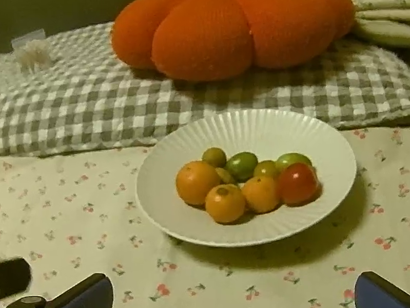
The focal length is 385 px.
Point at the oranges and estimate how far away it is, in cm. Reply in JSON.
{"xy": [198, 182], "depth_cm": 34.0}
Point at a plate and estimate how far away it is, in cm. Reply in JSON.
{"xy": [260, 133], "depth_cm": 42.6}
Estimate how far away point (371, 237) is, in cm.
31.6
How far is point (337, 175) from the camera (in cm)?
33.9
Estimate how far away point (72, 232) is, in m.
0.37
